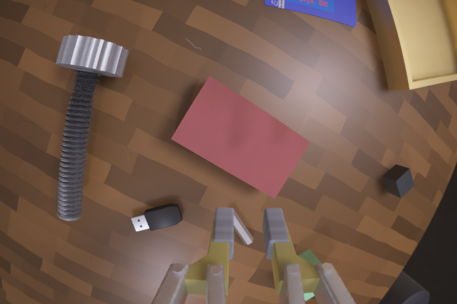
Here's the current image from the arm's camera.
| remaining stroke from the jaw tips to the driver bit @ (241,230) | 44 millimetres |
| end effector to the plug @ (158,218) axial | 38 millimetres |
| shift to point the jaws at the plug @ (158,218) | 66 millimetres left / 35 millimetres down |
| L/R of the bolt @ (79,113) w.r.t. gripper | left |
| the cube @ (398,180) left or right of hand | right |
